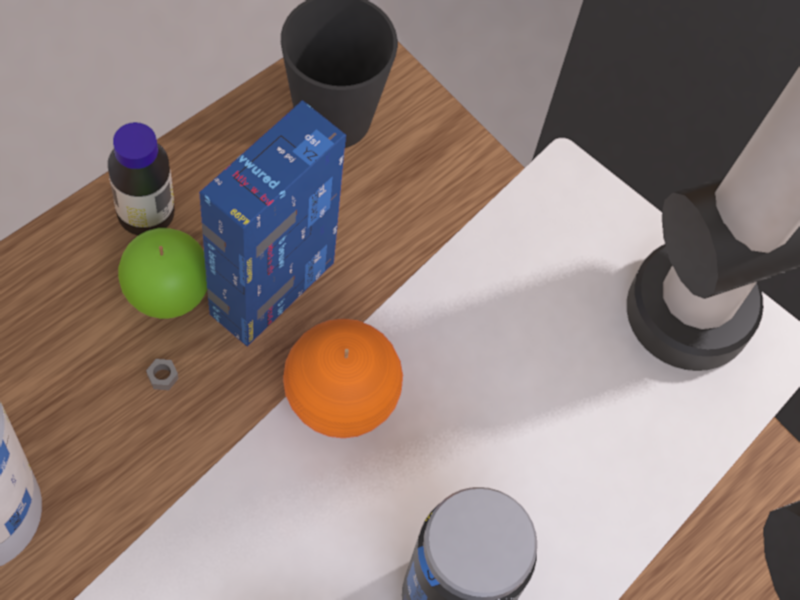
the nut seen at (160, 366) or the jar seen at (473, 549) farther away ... nut
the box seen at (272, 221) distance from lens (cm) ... 91.2
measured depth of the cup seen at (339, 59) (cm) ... 111.7
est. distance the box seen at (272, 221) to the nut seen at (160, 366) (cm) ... 17.4
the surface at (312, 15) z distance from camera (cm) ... 106.8
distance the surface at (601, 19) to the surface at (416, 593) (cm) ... 83.8
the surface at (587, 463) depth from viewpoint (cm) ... 102.6
